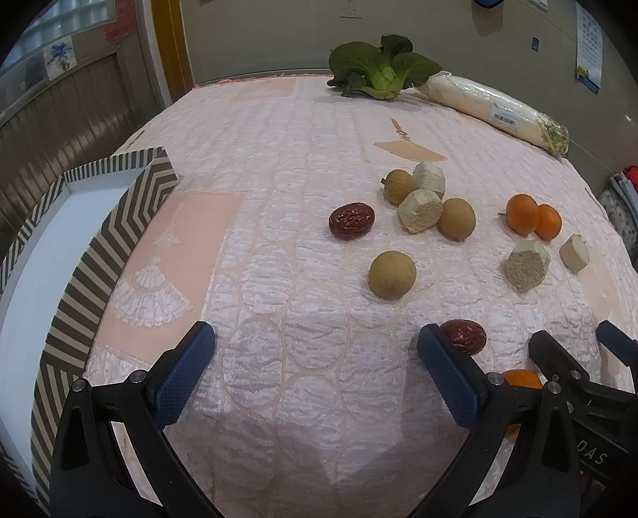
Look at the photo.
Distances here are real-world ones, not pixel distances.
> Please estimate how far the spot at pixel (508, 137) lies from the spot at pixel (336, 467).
0.473 meters
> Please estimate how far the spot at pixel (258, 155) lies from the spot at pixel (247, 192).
0.057 meters
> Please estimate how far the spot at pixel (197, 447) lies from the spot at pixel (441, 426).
0.113 meters
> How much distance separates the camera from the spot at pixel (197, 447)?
0.078 meters
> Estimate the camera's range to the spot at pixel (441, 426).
0.083 meters
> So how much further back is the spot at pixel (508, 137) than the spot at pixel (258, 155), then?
0.067 meters
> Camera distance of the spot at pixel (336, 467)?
0.076 meters
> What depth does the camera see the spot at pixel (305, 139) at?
0.224 meters
